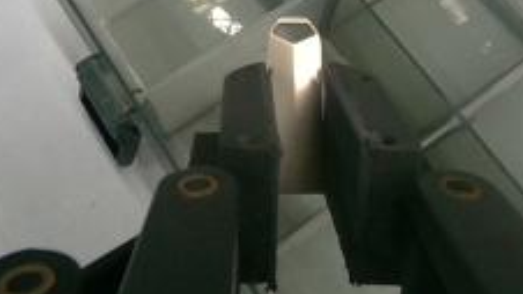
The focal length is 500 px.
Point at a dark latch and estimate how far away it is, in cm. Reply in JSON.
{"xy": [109, 109], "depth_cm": 13.4}
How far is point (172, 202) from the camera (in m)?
0.07
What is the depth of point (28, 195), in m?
0.16
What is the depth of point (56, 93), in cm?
16.6
